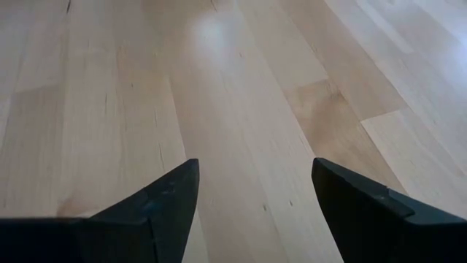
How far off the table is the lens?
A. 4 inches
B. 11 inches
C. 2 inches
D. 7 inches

D

